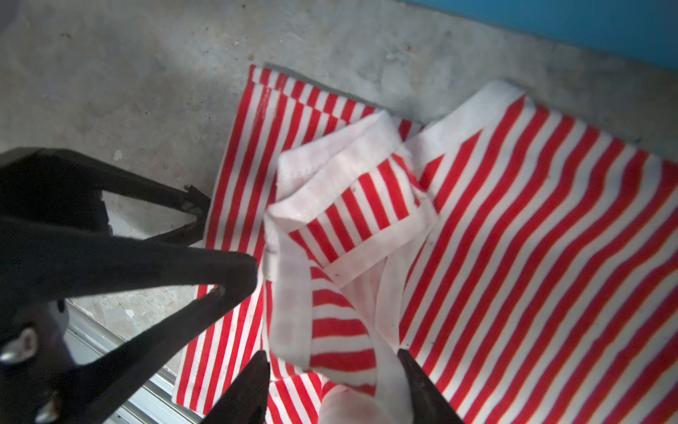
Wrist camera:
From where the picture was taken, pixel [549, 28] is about 3.8 inches away.
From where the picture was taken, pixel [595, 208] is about 4.0 inches away.
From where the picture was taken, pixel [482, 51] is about 4.2 inches away.
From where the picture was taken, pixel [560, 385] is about 4.5 inches away.
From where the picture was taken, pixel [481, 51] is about 4.2 inches away.
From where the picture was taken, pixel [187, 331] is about 3.9 inches away.
